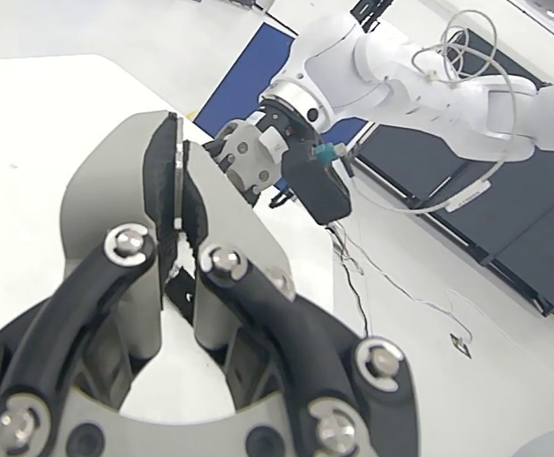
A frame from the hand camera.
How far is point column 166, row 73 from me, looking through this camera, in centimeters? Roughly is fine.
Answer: About 302 cm from the camera.
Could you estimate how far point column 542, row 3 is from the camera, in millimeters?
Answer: 7007 mm.
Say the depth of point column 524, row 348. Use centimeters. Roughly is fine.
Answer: Somewhere near 387 cm.
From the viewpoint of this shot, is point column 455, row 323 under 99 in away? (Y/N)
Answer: N
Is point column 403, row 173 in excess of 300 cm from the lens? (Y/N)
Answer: Y
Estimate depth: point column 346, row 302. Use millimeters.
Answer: About 2467 mm.
